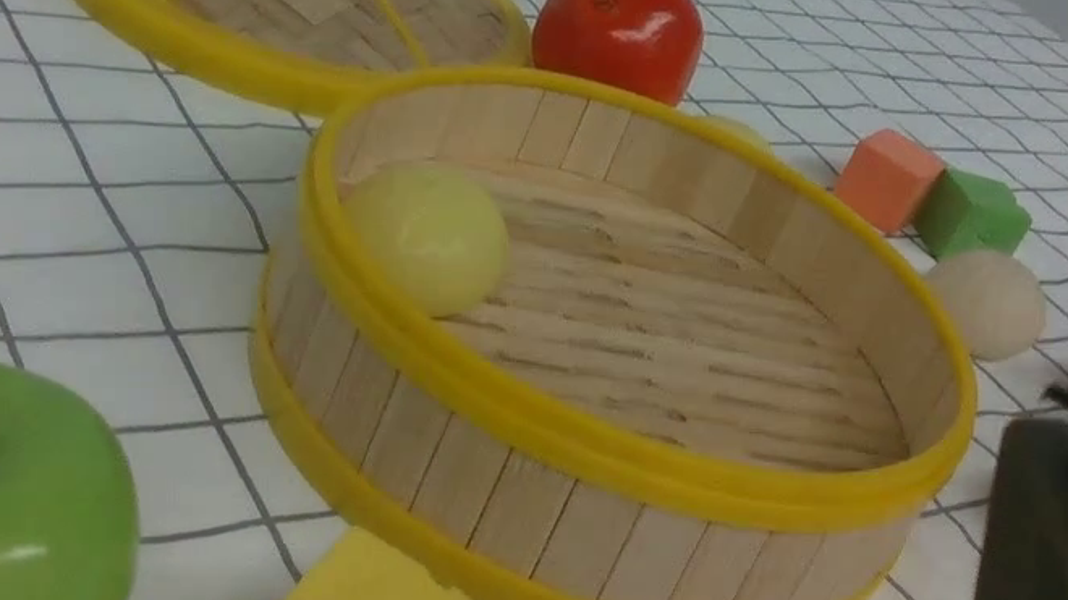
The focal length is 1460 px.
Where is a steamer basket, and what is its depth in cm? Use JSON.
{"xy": [526, 422], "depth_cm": 36.2}
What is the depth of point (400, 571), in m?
0.34
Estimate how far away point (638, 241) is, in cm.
52.9
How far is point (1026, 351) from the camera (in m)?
0.63
